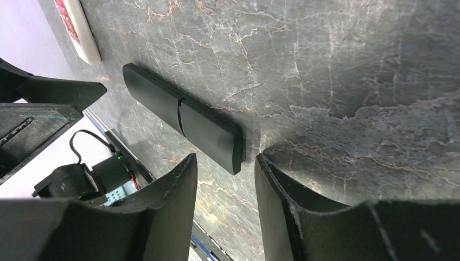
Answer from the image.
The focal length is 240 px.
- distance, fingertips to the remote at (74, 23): 26.0 centimetres.
